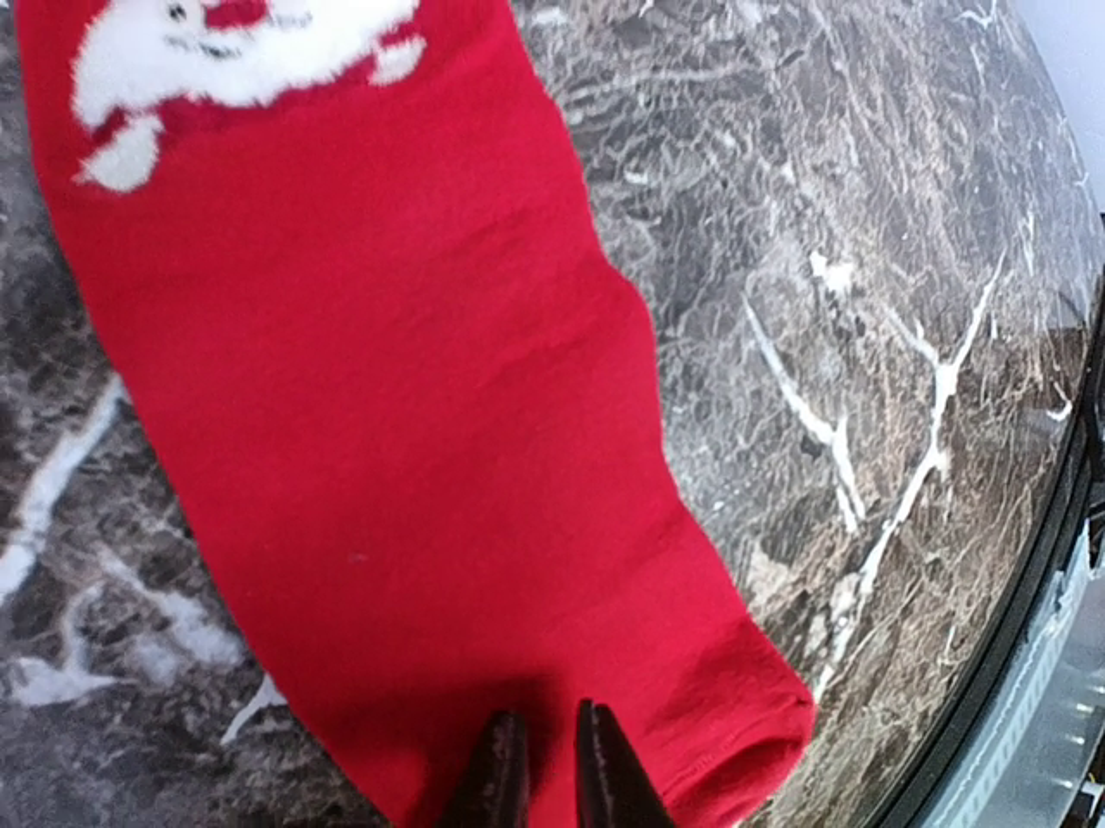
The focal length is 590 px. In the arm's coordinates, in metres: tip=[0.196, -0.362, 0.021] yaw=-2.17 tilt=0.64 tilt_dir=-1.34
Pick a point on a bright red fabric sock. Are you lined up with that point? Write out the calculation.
Bright red fabric sock: at (373, 335)
Spot straight below the gripper: (534, 711)
Offset right in the picture ≈ -0.027 m
Offset up in the picture ≈ 0.064 m
Picture right, in the arm's axes = (cos(yaw), sin(yaw)) = (cos(-2.17), sin(-2.17)) = (-0.564, -0.826)
Picture up, in the arm's axes = (-sin(yaw), cos(yaw)) = (0.826, -0.564)
Move = offset right · picture right + offset up · picture up = -0.027 · (-0.564, -0.826) + 0.064 · (0.826, -0.564) = (0.068, -0.014) m
New position = tip + move = (0.196, -0.362) + (0.068, -0.014) = (0.264, -0.376) m
Length of the move = √(0.068² + (-0.014)²) = 0.069 m
Lined up (within 0.02 m)? 0.069 ≥ 0.02, so no
